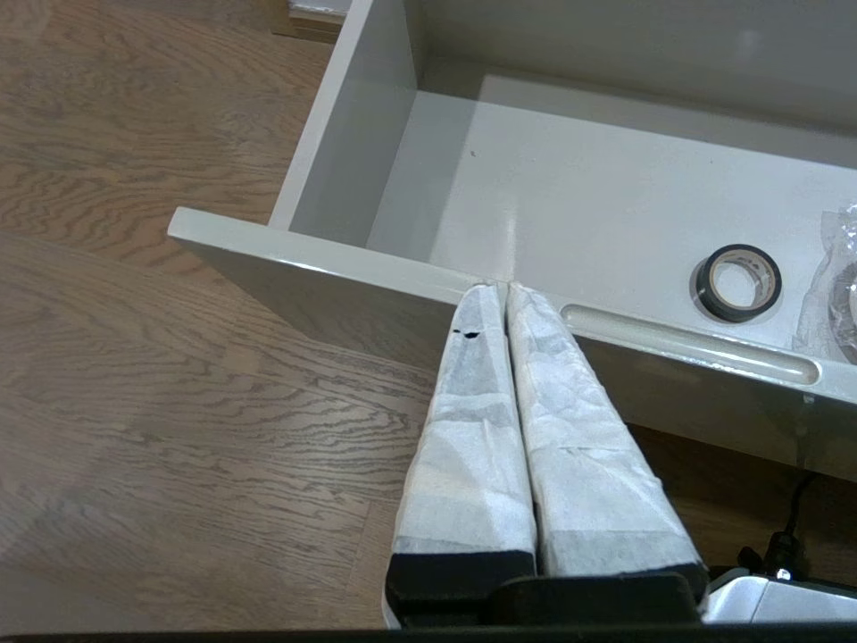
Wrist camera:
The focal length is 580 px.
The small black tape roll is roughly 7 centimetres across.
